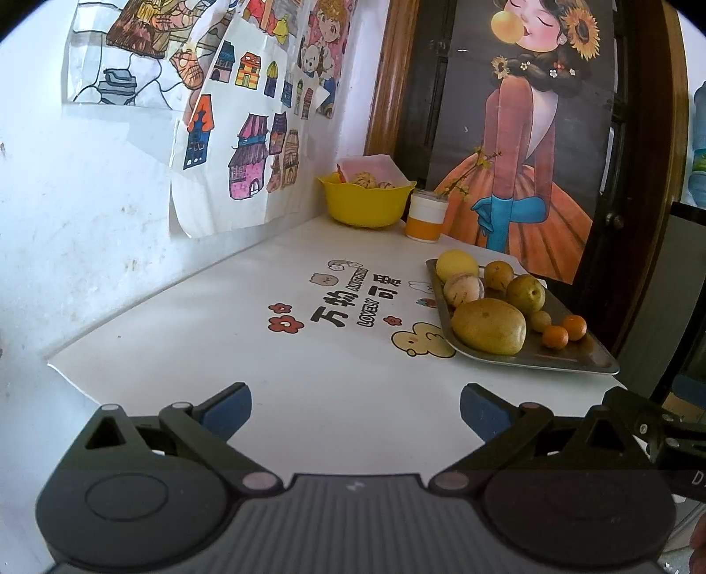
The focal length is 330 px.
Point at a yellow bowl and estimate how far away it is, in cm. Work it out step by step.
Location: (356, 206)
Edges: (325, 196), (404, 206)
Span in pixels = √((404 − 325)² + (206 − 196)²) = 80 px
True span ≈ 16.7 cm
Distance = focal length × true span ÷ span in pixels = 330 × 16.7 ÷ 80 = 68.9 cm
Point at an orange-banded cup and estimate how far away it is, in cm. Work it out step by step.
Location: (427, 210)
Edges: (409, 213), (443, 220)
Span in pixels = √((443 − 409)² + (220 − 213)²) = 35 px
True span ≈ 7.4 cm
Distance = focal length × true span ÷ span in pixels = 330 × 7.4 ÷ 35 = 69.8 cm
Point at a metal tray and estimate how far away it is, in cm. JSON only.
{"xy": [587, 355], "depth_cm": 29.7}
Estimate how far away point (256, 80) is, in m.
0.310
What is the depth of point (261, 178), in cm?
40.8
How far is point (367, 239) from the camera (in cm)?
61.2
